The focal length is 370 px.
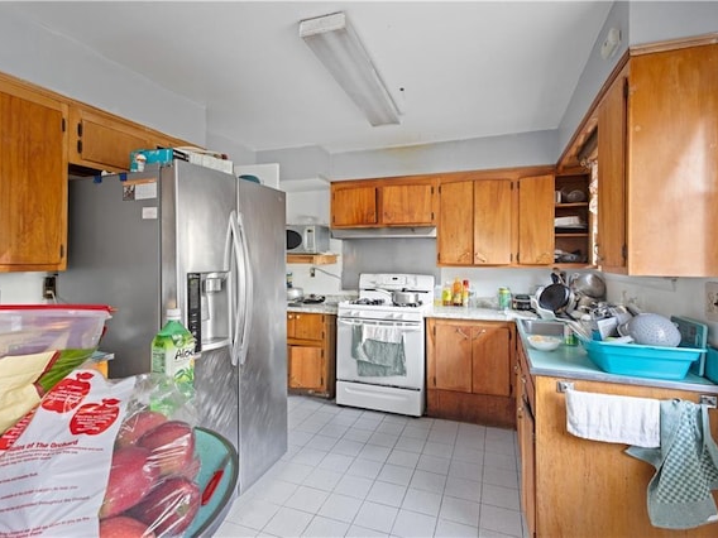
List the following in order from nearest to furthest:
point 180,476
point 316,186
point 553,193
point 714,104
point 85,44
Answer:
point 180,476
point 714,104
point 85,44
point 553,193
point 316,186

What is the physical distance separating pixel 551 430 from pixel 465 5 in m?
1.89

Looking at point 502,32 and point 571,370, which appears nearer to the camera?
point 571,370

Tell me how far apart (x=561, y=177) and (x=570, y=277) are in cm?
90

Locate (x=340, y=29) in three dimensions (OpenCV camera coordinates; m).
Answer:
(-0.09, -1.12, 1.72)

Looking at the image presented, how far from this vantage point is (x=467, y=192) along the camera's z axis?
3.41m

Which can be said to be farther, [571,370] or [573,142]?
[573,142]

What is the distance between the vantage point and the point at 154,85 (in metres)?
2.39

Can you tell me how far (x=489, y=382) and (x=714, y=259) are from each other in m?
1.93

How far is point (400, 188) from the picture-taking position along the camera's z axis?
11.8ft

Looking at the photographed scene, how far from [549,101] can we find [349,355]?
256 cm

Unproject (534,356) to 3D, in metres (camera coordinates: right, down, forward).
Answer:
(0.85, 0.43, 1.79)

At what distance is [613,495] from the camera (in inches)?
57.3

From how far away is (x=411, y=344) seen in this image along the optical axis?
3146mm

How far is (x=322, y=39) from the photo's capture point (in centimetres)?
180

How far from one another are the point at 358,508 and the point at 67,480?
6.38 ft

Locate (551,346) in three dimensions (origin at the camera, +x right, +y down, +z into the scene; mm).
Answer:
(982, 397, 1884)

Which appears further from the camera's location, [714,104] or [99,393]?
[714,104]

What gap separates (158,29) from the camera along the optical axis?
1.81 metres

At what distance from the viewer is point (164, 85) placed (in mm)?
2417

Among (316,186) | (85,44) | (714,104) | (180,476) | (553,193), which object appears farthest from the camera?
(316,186)

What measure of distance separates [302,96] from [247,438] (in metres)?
2.24

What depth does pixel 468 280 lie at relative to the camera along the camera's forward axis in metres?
3.70
